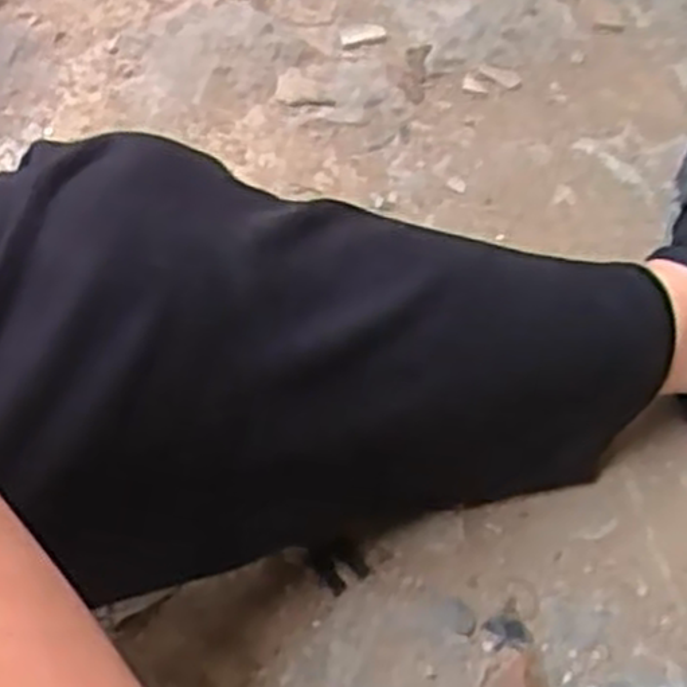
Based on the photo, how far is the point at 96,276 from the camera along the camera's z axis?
0.46 meters

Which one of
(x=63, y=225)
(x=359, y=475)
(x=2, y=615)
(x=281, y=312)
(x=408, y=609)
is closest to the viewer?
(x=2, y=615)

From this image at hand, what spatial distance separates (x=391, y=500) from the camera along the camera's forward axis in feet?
2.02

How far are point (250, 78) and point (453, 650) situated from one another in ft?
1.63

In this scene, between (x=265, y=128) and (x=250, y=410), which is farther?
(x=265, y=128)

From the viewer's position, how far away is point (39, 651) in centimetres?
32.1

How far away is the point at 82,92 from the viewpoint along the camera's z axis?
0.86 metres

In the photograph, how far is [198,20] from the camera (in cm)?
90.9

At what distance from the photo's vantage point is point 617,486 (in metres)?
0.75

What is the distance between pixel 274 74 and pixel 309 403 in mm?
444

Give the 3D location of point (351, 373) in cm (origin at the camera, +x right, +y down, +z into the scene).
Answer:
(0.3, 1.5, 54.4)

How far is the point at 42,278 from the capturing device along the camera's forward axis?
444 mm

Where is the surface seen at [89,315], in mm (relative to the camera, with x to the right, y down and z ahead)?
(-115, -13, 454)

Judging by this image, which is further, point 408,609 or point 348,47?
point 348,47

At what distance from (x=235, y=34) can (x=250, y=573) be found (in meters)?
0.47

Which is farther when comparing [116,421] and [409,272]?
[409,272]

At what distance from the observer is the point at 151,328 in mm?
472

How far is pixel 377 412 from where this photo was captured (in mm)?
560

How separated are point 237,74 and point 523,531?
1.465ft

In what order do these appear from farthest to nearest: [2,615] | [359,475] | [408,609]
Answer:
[408,609], [359,475], [2,615]

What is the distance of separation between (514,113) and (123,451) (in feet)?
1.80

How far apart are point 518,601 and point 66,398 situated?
375 mm

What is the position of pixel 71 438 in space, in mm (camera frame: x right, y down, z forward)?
(-122, 43, 452)
